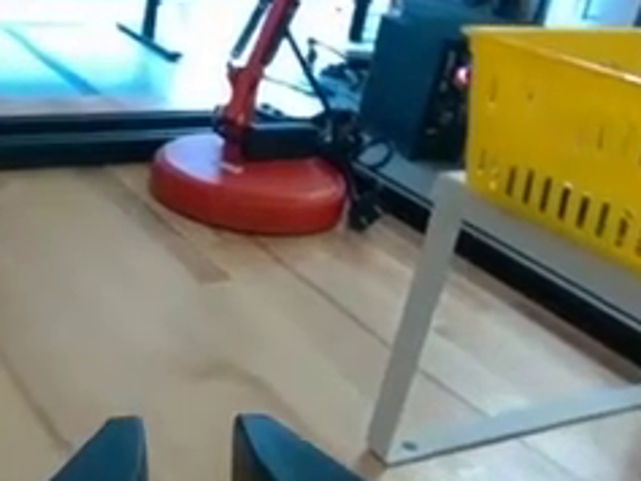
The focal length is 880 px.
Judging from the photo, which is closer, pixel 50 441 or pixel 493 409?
pixel 50 441

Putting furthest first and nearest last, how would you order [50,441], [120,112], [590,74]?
[120,112] → [50,441] → [590,74]

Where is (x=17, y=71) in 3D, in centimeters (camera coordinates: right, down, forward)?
(-123.8, -70.1, 352.9)

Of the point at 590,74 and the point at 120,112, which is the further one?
the point at 120,112

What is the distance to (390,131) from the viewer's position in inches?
145.90

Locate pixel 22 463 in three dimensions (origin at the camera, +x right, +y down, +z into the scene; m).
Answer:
(-0.124, 0.093, 0.349)

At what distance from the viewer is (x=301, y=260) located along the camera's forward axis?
595 millimetres

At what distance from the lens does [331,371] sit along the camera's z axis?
47.5 cm

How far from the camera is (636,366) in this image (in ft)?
1.836

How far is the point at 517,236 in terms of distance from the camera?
33.5 cm

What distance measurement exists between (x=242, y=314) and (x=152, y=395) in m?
0.104

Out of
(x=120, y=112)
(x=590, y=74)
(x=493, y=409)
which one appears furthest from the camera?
(x=120, y=112)

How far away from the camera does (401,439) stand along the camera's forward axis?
0.430m

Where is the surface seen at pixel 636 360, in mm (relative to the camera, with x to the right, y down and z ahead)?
(179, 72, 563)

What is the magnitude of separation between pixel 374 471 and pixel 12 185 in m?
0.354

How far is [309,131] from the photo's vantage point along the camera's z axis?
703 mm

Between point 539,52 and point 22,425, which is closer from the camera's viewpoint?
point 539,52

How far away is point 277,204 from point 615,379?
235mm

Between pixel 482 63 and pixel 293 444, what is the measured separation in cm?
25.1

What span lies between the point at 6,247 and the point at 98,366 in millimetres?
141

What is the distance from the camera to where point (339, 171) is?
0.703m

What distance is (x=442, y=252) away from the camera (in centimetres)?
36.6

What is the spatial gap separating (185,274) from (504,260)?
0.224m
